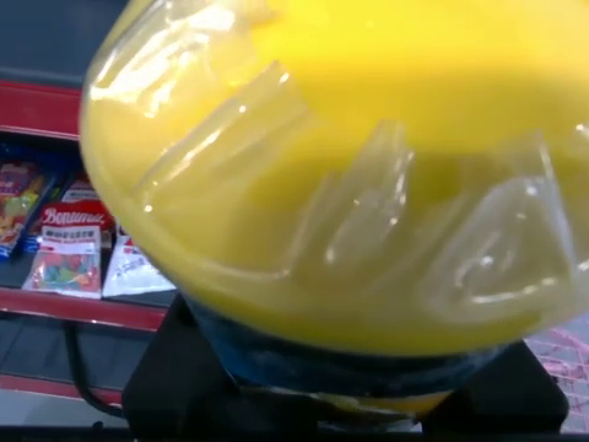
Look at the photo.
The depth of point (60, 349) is 988 millimeters.
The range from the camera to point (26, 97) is 317 millimeters.
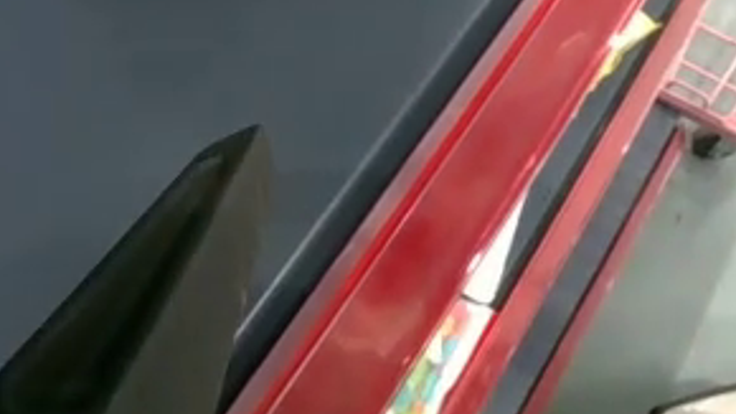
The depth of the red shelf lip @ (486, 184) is 229 millimeters.
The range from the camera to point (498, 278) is 632 millimeters.
